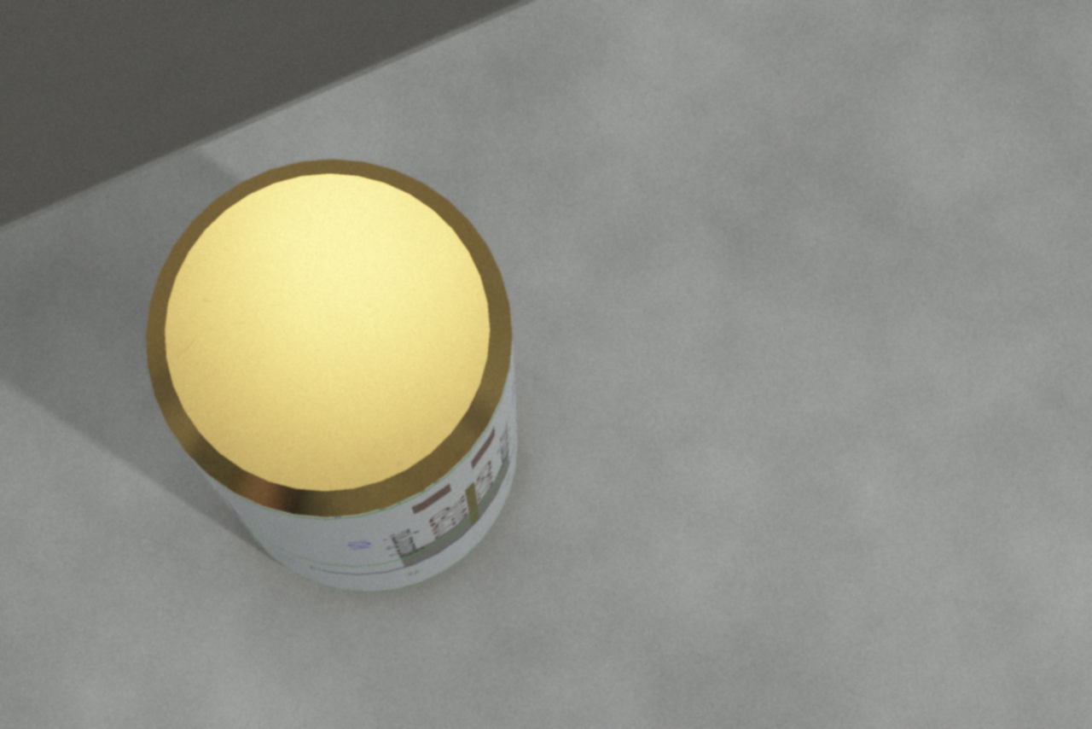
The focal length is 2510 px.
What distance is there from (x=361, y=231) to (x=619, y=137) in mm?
143

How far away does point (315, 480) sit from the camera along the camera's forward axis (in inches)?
17.46

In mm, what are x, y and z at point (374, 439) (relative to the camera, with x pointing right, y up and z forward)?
(-30, -13, 445)

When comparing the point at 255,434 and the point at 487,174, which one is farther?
the point at 487,174

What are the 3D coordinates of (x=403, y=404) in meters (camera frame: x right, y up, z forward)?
(-0.025, -0.007, 0.446)

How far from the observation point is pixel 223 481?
44.7 cm

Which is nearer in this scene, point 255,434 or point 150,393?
point 255,434

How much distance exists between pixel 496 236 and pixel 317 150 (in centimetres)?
4.6

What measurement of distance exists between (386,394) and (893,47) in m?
0.196

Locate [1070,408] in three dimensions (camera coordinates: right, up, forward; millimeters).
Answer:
(119, -10, 571)

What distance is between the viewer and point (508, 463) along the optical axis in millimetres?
527

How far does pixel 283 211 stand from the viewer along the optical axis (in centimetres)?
45.4

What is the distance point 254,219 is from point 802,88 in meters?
0.178

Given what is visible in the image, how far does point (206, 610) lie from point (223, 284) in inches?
5.17

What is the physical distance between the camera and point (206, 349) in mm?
448

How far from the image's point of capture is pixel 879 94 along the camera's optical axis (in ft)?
1.923

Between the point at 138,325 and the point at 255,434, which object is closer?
the point at 255,434

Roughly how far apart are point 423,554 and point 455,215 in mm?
92

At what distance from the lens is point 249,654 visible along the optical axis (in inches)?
22.00

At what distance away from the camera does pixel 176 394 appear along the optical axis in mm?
447

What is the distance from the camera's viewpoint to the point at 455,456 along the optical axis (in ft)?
1.469
